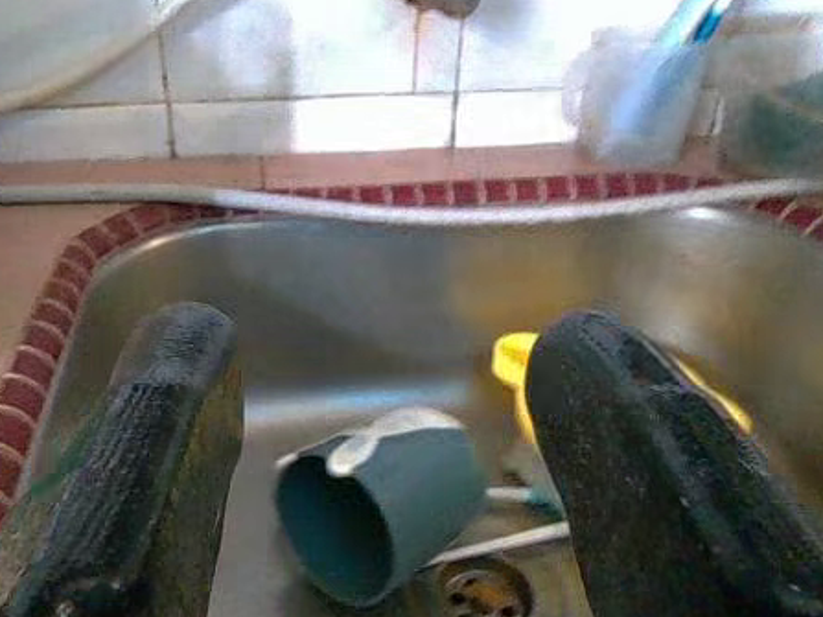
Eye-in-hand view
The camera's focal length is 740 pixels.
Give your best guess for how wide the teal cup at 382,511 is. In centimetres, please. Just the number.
7.5
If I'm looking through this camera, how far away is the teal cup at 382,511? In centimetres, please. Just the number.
34.5
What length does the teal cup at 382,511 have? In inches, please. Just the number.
4.4
